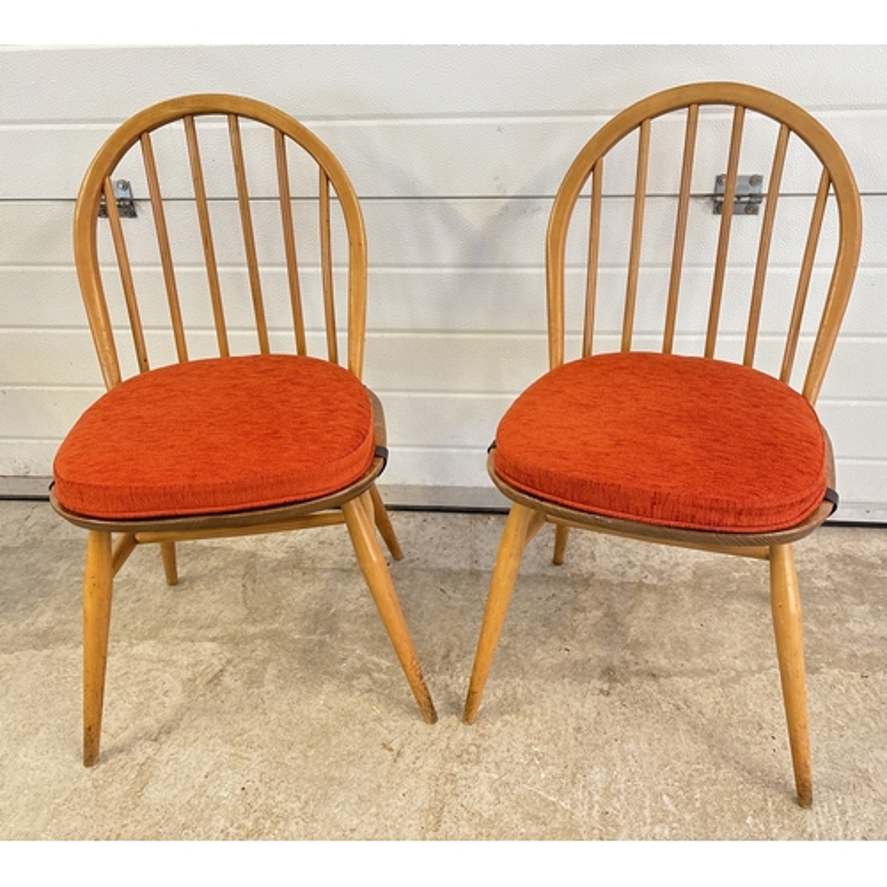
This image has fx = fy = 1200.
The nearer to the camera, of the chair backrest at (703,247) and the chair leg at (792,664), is the chair leg.
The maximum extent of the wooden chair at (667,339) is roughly three feet.
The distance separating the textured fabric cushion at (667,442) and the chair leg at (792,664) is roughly one foot.
